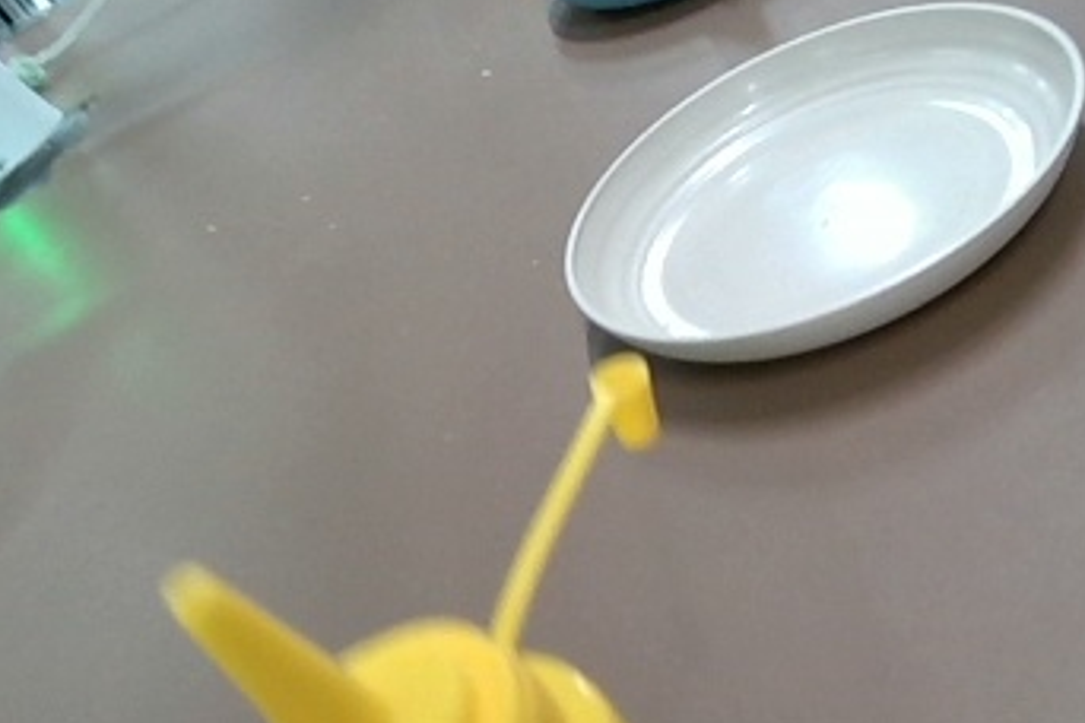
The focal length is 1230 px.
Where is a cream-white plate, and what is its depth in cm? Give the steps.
Pixel: (848, 172)
Endpoints: (581, 310), (1080, 60)
Size in pixels = √((1080 − 581)² + (310 − 60)²) = 558 px
Physical size ≈ 19.6 cm
Depth = focal length × physical size ÷ size in pixels = 1230 × 19.6 ÷ 558 = 43.2 cm
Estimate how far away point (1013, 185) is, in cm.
41.1
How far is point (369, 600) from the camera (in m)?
0.42
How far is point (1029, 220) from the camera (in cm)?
40.9
